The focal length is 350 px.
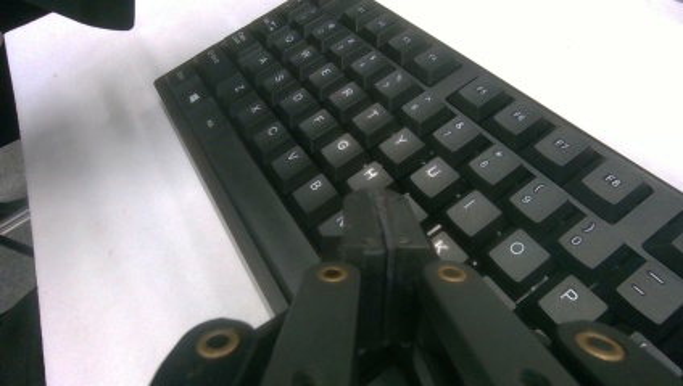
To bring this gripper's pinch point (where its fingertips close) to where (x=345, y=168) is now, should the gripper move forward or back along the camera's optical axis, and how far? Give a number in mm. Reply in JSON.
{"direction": "forward", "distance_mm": 25}

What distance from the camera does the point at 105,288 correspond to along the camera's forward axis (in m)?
0.153

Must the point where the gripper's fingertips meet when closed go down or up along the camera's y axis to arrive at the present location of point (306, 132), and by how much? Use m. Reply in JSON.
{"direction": "up", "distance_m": 0.032}

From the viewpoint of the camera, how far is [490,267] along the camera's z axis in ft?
0.358

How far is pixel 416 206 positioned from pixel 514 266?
0.036 m

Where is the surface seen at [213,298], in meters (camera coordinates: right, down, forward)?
(-0.052, 0.043, 0.141)

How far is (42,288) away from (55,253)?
0.68 inches

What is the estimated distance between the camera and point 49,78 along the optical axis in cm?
24.8

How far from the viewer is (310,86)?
0.550ft

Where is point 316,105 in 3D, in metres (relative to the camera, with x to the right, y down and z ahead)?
(-0.011, -0.040, 0.158)

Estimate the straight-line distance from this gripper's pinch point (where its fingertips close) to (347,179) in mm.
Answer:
28

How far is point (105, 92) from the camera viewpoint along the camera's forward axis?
0.744 feet

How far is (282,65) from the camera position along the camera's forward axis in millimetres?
182

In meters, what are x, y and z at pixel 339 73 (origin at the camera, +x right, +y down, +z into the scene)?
(-0.001, -0.056, 0.164)

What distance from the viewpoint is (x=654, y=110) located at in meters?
0.150

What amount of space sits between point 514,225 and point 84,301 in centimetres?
17.7

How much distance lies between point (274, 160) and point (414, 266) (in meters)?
0.091

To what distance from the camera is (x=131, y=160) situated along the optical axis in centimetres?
19.1

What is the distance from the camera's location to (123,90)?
0.737ft

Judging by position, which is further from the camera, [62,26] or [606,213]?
[62,26]

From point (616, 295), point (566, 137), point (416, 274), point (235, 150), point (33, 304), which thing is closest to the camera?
point (416, 274)

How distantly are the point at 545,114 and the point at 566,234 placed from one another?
0.165 ft

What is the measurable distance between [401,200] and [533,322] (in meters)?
0.054

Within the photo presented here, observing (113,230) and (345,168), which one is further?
(113,230)

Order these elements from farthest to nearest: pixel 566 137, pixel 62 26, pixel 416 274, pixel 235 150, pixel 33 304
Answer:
pixel 62 26
pixel 33 304
pixel 235 150
pixel 566 137
pixel 416 274

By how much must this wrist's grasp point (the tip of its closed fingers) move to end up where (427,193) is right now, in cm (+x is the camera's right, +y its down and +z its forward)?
(2.2, -0.6, 1.1)

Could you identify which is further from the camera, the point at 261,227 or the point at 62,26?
the point at 62,26
